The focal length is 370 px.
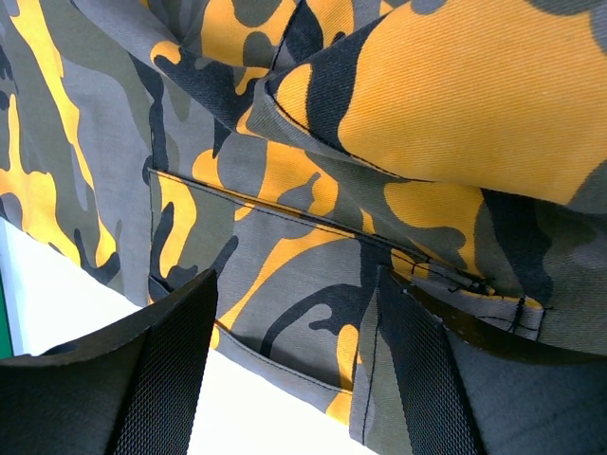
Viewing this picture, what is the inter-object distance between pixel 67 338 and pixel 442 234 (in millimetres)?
359

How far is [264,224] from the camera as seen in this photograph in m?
0.183

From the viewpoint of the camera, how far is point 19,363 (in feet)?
0.202

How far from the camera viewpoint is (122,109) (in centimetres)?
22.5

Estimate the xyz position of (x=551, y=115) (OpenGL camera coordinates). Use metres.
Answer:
(0.056, 0.025, -0.082)

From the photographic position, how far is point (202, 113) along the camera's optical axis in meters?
0.196

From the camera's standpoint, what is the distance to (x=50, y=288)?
13.46 inches

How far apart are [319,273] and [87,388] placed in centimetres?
12.2

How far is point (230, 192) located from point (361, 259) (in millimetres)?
77

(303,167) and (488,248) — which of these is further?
(303,167)

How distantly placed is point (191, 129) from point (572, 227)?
0.176 m

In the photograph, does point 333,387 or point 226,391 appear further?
point 226,391

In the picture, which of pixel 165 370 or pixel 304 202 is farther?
pixel 304 202

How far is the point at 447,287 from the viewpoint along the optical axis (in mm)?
143

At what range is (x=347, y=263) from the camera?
0.166 m

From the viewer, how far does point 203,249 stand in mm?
212

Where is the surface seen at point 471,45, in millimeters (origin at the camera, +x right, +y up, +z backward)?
(39, 42, -85)

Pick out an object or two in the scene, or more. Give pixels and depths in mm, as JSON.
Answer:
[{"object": "trousers", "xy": [313, 190], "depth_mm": 169}]
